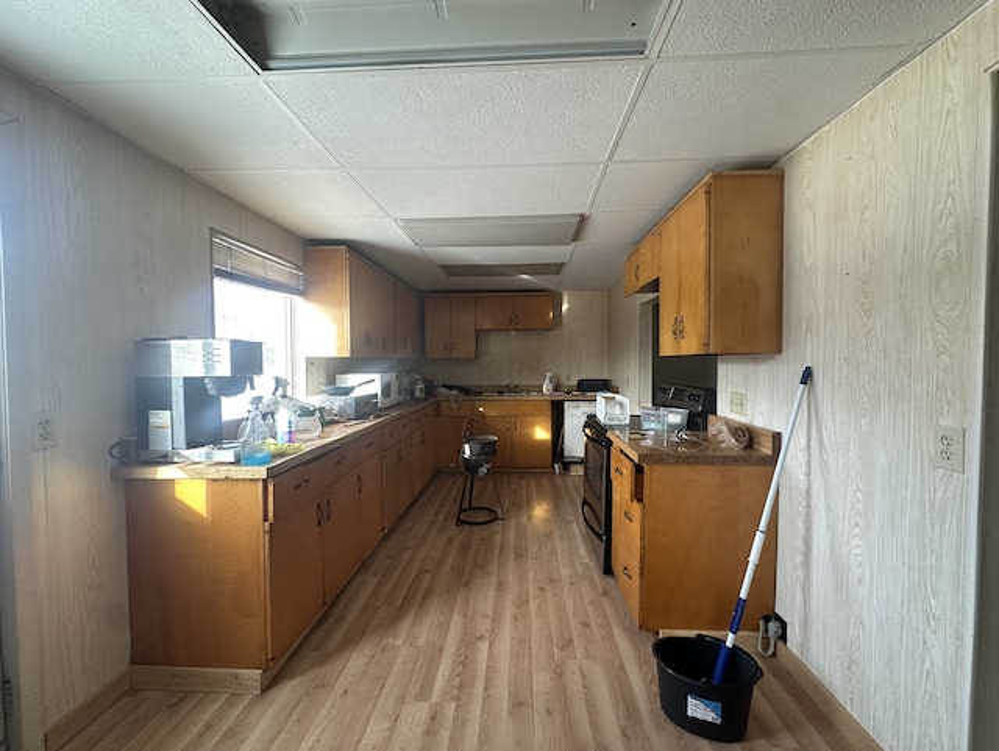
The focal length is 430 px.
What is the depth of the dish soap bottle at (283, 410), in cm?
226.8
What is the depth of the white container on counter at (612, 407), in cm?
277.3
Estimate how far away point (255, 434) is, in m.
1.85
